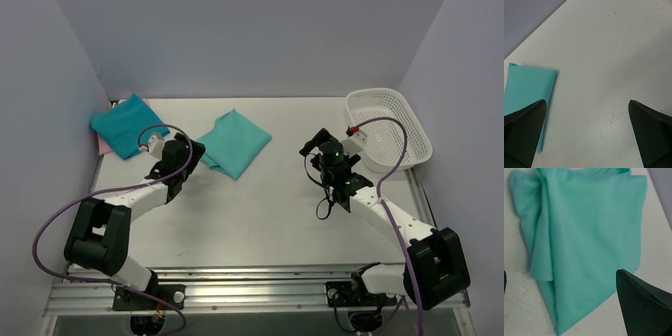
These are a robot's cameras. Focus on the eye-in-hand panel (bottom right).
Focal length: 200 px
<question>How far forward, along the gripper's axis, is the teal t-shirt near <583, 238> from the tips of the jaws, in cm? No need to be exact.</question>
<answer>11cm</answer>
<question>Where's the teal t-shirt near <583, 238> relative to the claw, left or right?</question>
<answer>Right</answer>
